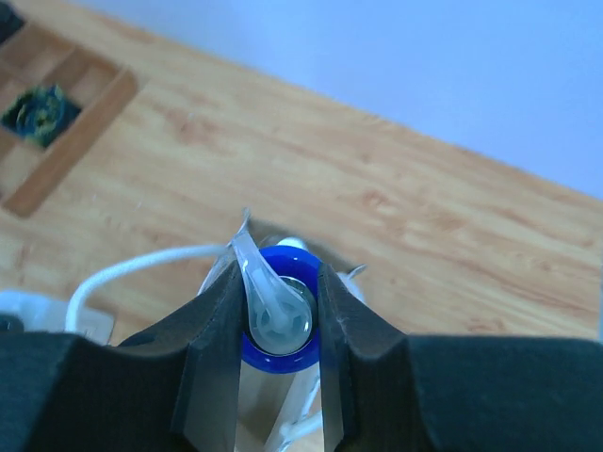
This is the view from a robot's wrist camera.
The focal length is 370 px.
<question>For this image, determine the depth of pixel (532, 222). Tell me briefly.</question>
<answer>About 568 mm from the camera.</answer>
<question>So how far away from us is pixel (494, 168) in this picture? Tell me briefly.</question>
<answer>The depth is 596 mm.</answer>
<question>Judging by depth only, is pixel (167, 88) nearer to the viewer than pixel (334, 345)?</question>
<answer>No.</answer>
